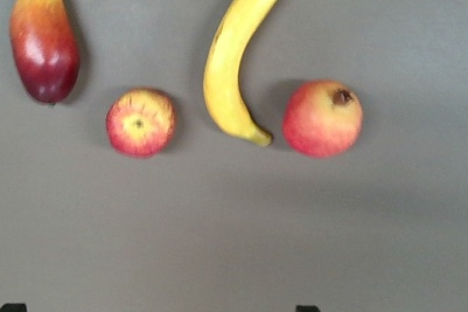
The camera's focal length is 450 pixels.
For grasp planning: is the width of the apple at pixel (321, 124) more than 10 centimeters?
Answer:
No.
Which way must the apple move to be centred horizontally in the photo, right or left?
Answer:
left
